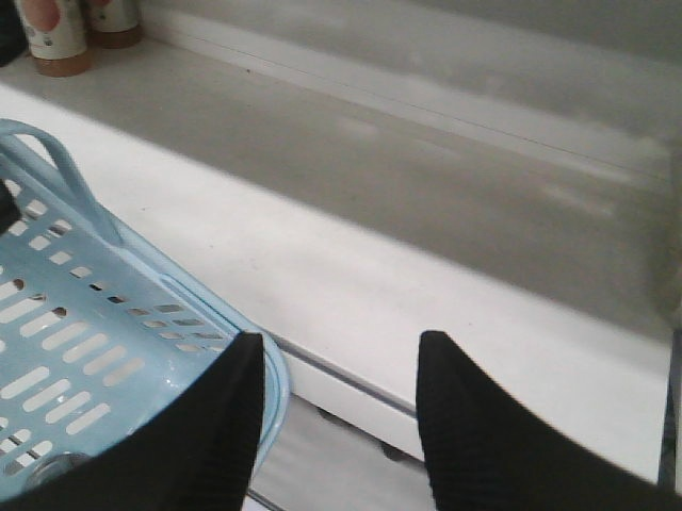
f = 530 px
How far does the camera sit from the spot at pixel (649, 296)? 41.9 centimeters
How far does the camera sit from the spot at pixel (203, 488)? 6.8 centimeters
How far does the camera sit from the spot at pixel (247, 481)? 10.1 centimeters
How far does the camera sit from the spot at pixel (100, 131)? 55.7 centimeters
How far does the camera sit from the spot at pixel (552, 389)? 34.6 centimeters
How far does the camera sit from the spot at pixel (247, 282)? 40.3 centimeters
